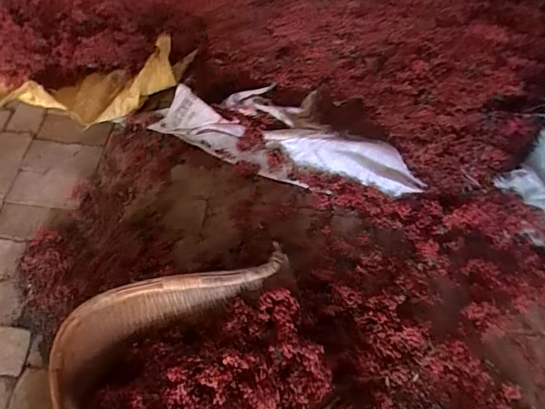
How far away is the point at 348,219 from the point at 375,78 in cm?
42.1

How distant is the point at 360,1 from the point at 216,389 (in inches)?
44.09

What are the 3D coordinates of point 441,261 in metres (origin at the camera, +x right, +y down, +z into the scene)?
(0.418, 0.140, 1.054)

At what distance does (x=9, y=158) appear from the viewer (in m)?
1.28

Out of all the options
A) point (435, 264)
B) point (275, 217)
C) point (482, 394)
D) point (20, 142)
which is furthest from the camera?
point (20, 142)

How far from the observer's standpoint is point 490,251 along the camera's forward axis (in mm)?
1057

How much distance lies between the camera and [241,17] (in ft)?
4.49

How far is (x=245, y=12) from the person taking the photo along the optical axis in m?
1.36

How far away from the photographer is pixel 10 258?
1140mm

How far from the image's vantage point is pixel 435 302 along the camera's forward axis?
1.01 metres

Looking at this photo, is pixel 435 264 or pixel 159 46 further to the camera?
pixel 159 46

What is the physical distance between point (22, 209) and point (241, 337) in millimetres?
756

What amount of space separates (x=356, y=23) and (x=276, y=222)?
639mm

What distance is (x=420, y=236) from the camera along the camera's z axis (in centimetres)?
108.2

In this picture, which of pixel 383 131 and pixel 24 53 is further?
pixel 24 53

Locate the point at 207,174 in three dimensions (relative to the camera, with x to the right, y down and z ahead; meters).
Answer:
(-0.188, -0.088, 1.242)

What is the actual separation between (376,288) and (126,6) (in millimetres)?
1213

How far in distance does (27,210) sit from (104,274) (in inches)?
13.03

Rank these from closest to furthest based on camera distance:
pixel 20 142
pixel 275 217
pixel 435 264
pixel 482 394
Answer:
pixel 482 394
pixel 435 264
pixel 275 217
pixel 20 142

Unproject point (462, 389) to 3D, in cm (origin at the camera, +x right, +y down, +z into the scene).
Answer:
(40.9, 39.8, 91.7)

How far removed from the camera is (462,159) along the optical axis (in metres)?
1.13

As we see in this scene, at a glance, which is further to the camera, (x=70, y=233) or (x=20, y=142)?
(x=20, y=142)

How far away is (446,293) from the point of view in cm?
101.4
